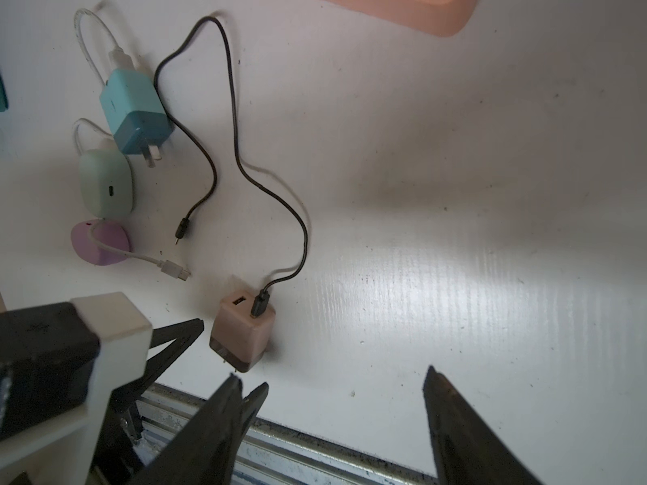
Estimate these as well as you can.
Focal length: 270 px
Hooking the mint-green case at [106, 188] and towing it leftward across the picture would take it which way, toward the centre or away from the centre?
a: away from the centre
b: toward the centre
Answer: a: away from the centre
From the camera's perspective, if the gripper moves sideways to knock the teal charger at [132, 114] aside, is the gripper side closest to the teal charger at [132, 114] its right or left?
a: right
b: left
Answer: b: left
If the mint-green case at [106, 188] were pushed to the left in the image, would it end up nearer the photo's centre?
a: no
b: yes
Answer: a: no
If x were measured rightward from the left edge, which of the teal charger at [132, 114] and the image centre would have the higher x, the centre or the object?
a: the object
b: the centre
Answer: b: the centre
